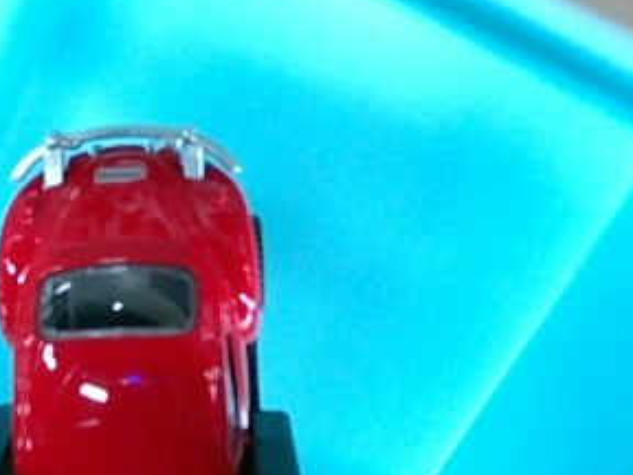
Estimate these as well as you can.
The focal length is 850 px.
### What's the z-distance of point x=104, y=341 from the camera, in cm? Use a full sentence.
Point x=104, y=341 appears at a camera distance of 13 cm.

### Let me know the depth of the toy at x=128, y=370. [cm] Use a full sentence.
The distance between the lens and the toy at x=128, y=370 is 13 cm.

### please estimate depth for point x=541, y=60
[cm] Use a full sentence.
From the viewpoint of this photo, point x=541, y=60 is 31 cm away.

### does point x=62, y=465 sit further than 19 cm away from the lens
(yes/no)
No.

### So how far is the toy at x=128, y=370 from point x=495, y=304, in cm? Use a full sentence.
From the toy at x=128, y=370 to point x=495, y=304 it is 24 cm.

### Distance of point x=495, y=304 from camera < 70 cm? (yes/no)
Yes.

